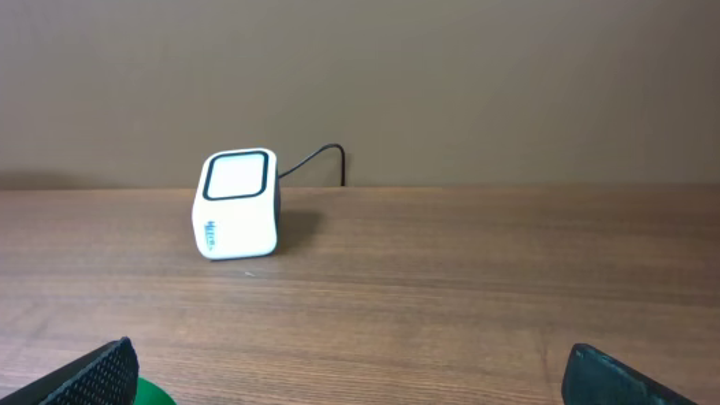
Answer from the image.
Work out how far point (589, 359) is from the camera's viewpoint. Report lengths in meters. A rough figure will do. Approximately 0.09 m
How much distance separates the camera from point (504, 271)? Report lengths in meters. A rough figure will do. Approximately 0.44 m
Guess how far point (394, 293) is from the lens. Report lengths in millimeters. Approximately 416 mm
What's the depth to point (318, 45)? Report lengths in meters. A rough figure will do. Approximately 0.57 m
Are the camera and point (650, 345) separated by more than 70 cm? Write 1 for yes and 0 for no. 0
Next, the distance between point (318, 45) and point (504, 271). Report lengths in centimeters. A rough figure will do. Approximately 36 cm
